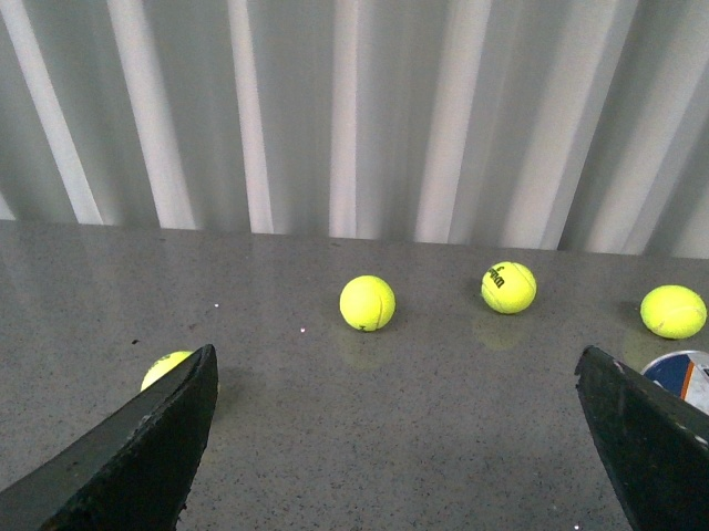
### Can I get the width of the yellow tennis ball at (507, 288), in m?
My estimate is 0.068 metres.

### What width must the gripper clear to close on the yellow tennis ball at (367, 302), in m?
Just about 0.065 metres.

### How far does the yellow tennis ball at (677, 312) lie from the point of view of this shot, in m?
Roughly 0.529 metres from the viewpoint.

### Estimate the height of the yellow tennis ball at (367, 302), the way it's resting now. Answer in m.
I'd say 0.059 metres.

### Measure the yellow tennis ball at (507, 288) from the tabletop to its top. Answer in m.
It stands 0.061 metres high.

